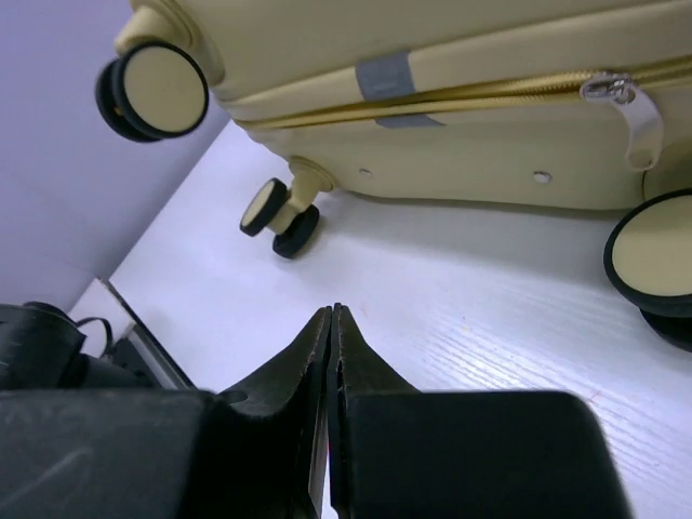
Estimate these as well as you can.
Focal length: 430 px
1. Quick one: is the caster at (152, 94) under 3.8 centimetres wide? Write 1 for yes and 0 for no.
0
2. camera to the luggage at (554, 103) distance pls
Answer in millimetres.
174 millimetres.
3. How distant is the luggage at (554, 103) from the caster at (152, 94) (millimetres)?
217 millimetres.
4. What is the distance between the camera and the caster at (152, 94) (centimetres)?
25.0 centimetres.
